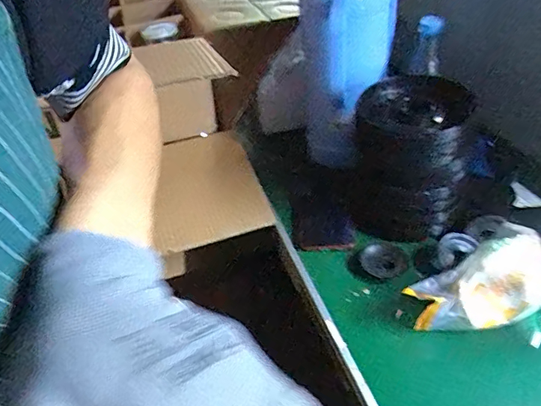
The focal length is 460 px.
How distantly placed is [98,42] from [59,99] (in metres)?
0.051

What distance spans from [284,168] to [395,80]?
0.308 m

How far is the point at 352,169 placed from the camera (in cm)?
77.7

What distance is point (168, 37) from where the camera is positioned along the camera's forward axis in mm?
712

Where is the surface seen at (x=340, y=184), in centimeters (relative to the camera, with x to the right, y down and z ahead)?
(12.2, -3.3, 81.7)

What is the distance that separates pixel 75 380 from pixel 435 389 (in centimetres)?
44.4

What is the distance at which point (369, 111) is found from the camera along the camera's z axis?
67.1 centimetres

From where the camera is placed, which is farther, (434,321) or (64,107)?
(434,321)

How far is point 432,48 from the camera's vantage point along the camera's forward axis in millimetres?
702

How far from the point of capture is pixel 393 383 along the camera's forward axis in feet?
1.691

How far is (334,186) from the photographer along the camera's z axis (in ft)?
2.712

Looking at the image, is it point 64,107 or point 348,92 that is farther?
point 348,92

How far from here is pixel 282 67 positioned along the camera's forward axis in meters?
0.800

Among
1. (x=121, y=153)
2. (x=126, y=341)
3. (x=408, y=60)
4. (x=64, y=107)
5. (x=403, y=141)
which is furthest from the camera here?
(x=408, y=60)

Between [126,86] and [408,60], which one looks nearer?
[126,86]

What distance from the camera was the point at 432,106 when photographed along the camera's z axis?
0.573 meters

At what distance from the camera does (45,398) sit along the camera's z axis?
158 millimetres

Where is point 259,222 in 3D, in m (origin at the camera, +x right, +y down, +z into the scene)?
(-0.018, 0.030, 0.704)

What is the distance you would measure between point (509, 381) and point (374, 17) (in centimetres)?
46.9

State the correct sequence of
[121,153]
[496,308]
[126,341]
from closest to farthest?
[126,341] < [121,153] < [496,308]

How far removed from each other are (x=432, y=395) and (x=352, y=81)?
1.427 ft

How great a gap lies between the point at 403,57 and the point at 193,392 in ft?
2.442

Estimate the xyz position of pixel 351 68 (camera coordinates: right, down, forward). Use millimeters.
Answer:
(119, -199, 684)
